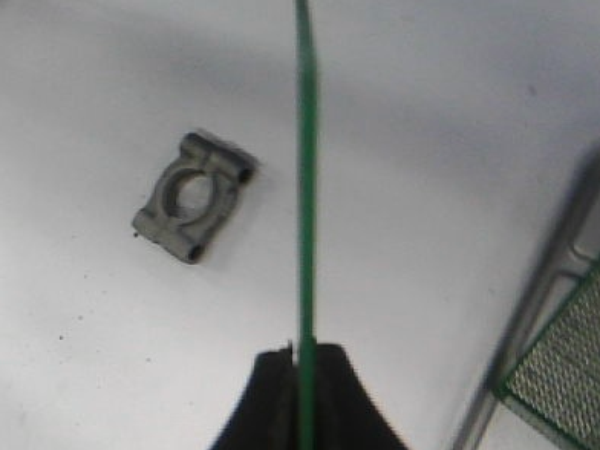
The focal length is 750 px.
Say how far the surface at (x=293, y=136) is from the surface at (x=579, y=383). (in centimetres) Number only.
15.4
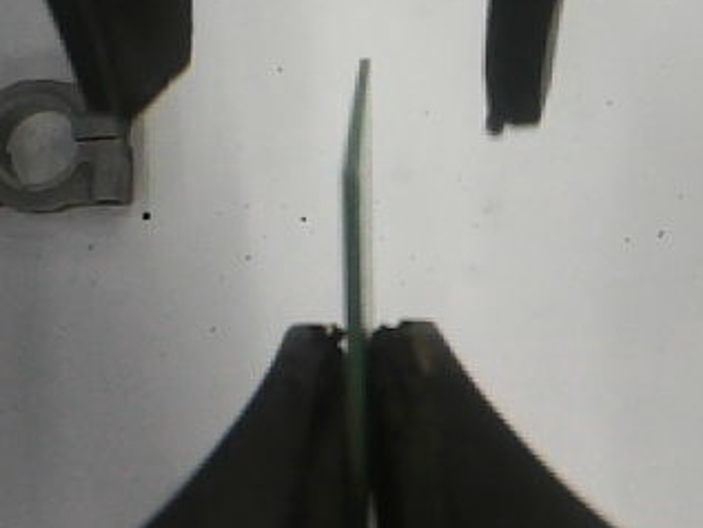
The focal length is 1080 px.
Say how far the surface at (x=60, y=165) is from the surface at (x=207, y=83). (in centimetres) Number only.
5.1
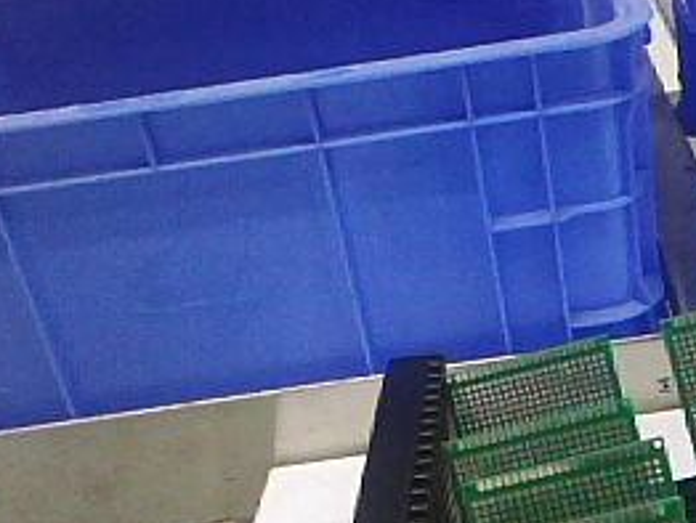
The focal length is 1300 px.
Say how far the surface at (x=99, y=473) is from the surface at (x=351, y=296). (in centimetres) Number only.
14.8
